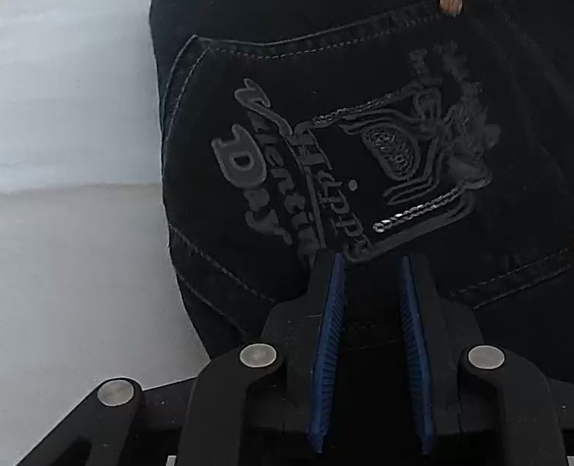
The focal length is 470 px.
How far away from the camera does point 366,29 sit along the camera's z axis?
0.17 metres

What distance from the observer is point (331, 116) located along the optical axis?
0.479ft

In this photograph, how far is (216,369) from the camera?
0.253 ft

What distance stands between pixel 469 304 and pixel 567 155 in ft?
0.24

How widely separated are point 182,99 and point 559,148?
5.23 inches

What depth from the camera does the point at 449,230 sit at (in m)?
0.13

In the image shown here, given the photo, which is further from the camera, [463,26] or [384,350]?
[463,26]

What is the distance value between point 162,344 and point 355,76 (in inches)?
4.35

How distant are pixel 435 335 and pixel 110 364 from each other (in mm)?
102

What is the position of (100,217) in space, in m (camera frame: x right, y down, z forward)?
(-0.069, -0.004, 0.164)

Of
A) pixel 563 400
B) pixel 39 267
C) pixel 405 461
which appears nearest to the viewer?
pixel 563 400

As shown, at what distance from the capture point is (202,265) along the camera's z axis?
124 millimetres

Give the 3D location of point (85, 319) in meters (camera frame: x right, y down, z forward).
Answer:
(-0.067, 0.031, 0.144)

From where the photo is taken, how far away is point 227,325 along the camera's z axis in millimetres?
119

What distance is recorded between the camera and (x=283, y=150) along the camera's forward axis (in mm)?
136

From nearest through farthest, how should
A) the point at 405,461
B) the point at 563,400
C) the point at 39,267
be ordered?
the point at 563,400 < the point at 405,461 < the point at 39,267

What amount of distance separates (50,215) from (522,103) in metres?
0.18

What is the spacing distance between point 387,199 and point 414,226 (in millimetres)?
12

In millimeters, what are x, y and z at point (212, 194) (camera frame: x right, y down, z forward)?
(-21, -10, 130)

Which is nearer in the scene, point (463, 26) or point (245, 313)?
point (245, 313)

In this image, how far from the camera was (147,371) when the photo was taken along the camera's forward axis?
0.14 meters

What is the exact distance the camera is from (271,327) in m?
0.09
